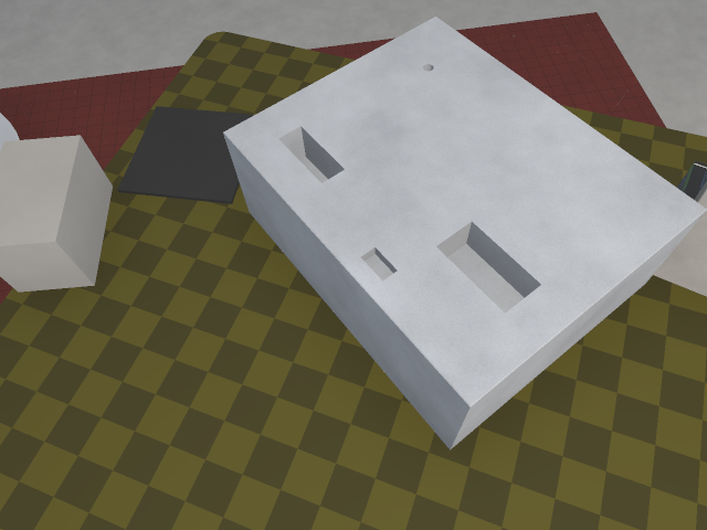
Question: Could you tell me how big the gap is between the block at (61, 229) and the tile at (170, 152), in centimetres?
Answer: Roughly 0.5 centimetres.

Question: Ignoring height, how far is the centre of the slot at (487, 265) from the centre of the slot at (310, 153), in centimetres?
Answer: Roughly 11.8 centimetres.

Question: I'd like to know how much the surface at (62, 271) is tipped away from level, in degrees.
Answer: Roughly 90 deg.

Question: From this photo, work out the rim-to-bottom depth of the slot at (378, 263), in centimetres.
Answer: Roughly 0.6 centimetres.

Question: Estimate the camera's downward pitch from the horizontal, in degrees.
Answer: Roughly 59 deg.

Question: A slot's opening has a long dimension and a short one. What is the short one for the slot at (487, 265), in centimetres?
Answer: Roughly 2.5 centimetres.

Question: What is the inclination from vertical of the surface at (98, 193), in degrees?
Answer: Roughly 0 deg.

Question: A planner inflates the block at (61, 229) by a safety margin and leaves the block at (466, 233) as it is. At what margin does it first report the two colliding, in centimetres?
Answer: Roughly 10.2 centimetres.

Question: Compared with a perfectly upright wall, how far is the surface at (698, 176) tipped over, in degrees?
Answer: Roughly 90 deg.

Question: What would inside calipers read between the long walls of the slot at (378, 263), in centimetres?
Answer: Roughly 0.9 centimetres.

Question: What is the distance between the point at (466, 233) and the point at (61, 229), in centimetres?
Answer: Roughly 23.7 centimetres.

